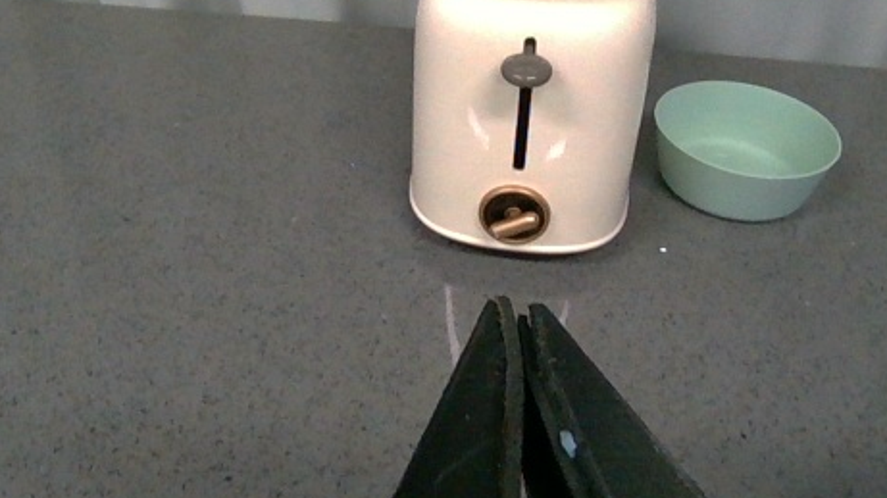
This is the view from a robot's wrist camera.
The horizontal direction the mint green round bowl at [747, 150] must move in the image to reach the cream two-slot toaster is left.
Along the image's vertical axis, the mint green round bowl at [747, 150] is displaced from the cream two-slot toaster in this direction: down.
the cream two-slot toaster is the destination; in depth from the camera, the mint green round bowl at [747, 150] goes closer
